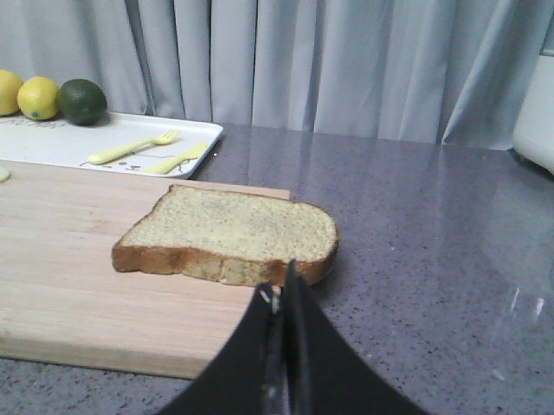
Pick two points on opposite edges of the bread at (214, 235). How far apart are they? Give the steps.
True span: about 14.0 cm
Edges: (132, 226), (336, 250)
Span in pixels = sqrt((336 - 132)^2 + (250 - 226)^2) = 205 px
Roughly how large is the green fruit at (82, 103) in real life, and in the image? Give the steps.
True span: about 6.7 cm
Edges: (82, 79), (82, 124)
Span in pixels = 124 - 79 = 45 px
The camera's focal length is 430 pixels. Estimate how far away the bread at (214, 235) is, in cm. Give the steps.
Depth = focal length * true span / span in pixels = 430 * 14.0 / 205 = 29.4 cm
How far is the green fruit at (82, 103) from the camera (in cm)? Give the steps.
Depth = focal length * true span / span in pixels = 430 * 6.7 / 45 = 64.0 cm
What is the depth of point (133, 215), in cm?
35.0
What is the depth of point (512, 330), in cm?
27.8
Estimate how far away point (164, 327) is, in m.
0.228
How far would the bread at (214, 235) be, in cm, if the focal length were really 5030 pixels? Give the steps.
Depth = focal length * true span / span in pixels = 5030 * 14.0 / 205 = 343.5 cm
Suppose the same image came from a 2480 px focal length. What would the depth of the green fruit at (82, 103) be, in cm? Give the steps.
Depth = focal length * true span / span in pixels = 2480 * 6.7 / 45 = 369.2 cm
